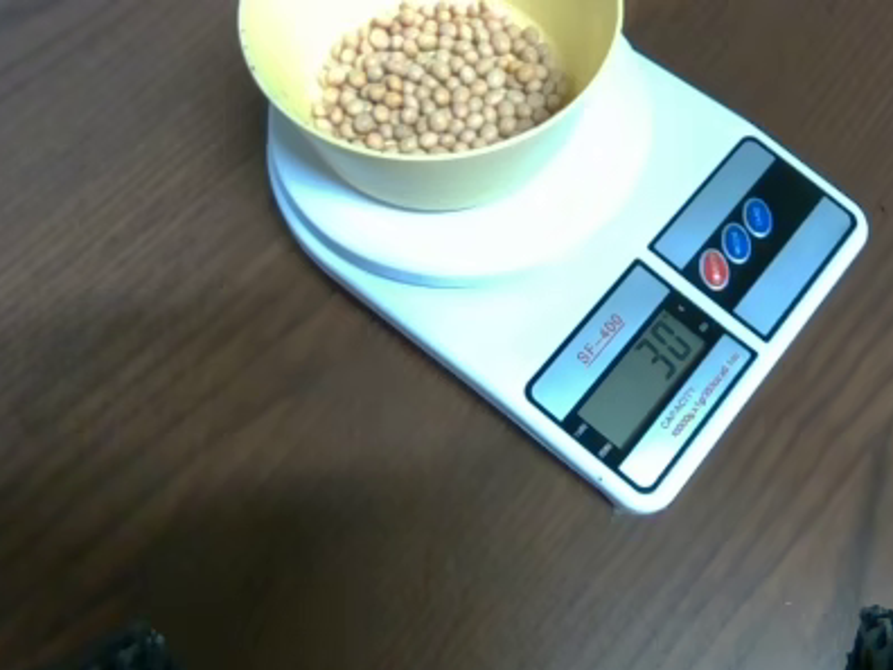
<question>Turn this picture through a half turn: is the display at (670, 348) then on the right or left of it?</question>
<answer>left</answer>
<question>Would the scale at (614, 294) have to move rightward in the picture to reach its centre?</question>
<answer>no</answer>
